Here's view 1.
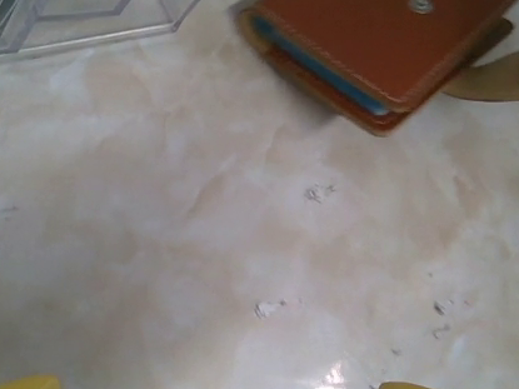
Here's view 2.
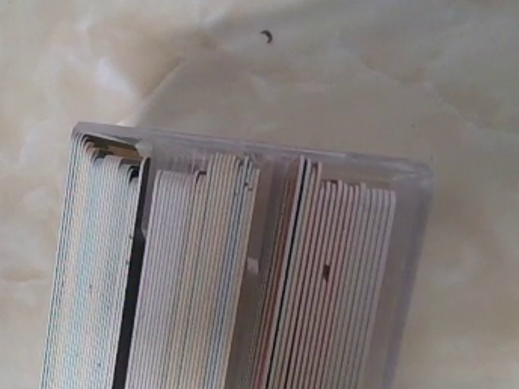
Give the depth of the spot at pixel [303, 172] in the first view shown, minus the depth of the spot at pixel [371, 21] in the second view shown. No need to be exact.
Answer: 3 cm
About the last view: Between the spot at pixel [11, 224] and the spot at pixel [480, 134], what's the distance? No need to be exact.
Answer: Roughly 18 cm
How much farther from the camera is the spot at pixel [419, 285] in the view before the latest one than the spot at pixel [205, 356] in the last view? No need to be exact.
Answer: 10 cm
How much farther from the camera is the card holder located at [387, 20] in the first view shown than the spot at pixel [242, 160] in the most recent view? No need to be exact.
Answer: 9 cm
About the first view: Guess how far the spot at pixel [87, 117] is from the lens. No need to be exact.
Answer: Roughly 17 cm
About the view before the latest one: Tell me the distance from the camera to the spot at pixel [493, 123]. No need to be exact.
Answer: Roughly 26 cm
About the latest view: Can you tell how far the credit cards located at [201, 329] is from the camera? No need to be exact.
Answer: Roughly 11 cm
